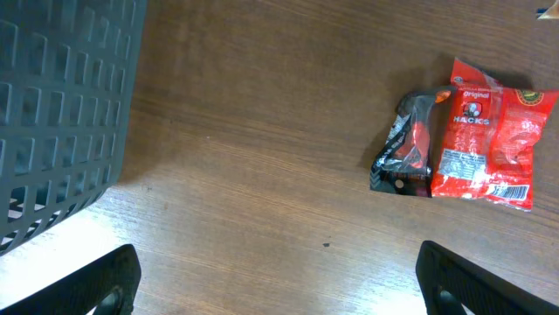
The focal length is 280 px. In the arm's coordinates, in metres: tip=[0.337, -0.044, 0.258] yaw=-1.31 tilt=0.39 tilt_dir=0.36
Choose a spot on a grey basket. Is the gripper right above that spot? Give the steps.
Grey basket: pixel (71, 39)
Going straight down, the gripper lands at: (288, 171)
Error right in the picture ≈ -0.174 m
Error up in the picture ≈ 0.118 m
Picture right, in the arm's axes = (cos(yaw), sin(yaw)) = (cos(-1.31), sin(-1.31)) = (0.258, -0.966)
Picture up, in the arm's axes = (-sin(yaw), cos(yaw)) = (0.966, 0.258)
Move = error right · picture right + error up · picture up = -0.174 · (0.258, -0.966) + 0.118 · (0.966, 0.258) = (0.069, 0.199) m
New position = tip + move = (0.337, -0.044) + (0.069, 0.199) = (0.406, 0.155) m
Distance to move = √(0.069² + 0.199²) = 0.211 m
Lined up (within 0.02 m)? 0.211 ≥ 0.02, so no
